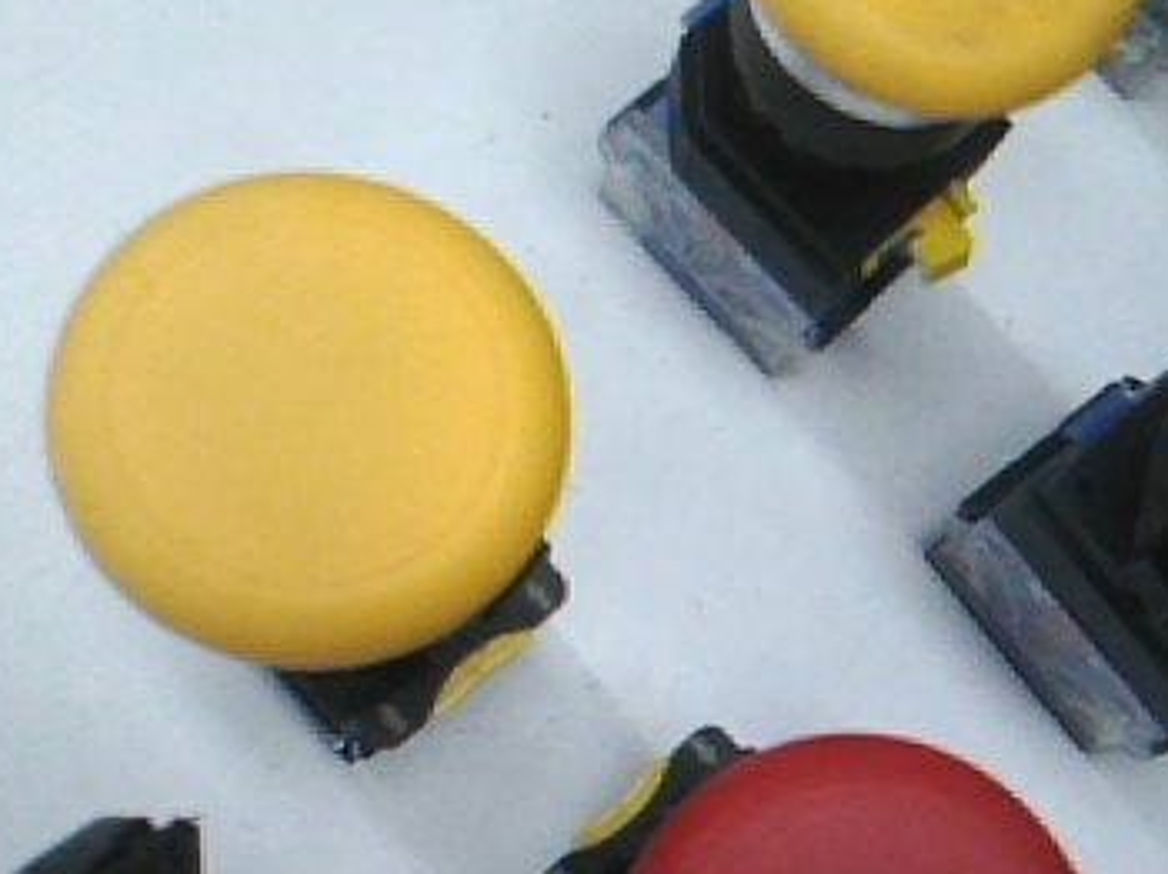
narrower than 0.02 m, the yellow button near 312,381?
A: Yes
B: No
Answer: B
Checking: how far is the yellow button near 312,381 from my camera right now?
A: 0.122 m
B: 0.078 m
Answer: A
